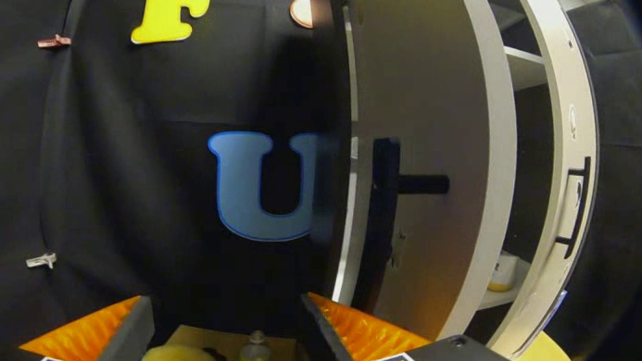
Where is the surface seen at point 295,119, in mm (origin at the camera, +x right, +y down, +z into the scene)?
(-63, -178, 757)

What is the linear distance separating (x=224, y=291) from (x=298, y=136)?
1.752ft

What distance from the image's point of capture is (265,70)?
28.40 inches

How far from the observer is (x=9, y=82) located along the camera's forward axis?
1.235 ft

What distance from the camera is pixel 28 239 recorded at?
46.8 centimetres

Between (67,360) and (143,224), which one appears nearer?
(67,360)

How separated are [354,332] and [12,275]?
2.709ft

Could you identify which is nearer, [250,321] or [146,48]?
[146,48]

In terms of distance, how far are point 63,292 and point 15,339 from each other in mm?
255

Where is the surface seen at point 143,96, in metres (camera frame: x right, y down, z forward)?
(-0.458, -0.255, 0.648)

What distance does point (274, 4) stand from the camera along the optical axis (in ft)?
2.307

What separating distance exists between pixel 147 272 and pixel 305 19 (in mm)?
934

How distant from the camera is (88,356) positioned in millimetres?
62

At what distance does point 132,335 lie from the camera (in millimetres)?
92

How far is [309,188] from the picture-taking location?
0.778m

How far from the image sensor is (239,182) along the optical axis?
754 millimetres

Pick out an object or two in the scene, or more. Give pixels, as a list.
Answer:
- black handle (577,205)

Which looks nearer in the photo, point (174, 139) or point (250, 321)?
point (174, 139)
